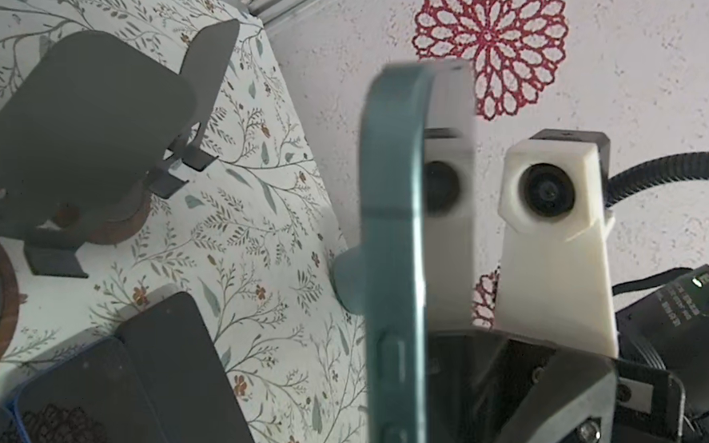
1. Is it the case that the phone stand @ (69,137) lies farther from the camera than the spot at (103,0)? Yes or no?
No
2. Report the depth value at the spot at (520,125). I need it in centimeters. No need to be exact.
69 cm
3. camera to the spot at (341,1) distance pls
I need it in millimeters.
761 mm
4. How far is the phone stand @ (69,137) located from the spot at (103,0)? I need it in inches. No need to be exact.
11 in
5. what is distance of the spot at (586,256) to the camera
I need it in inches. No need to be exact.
8 in
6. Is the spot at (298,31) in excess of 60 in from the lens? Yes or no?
No
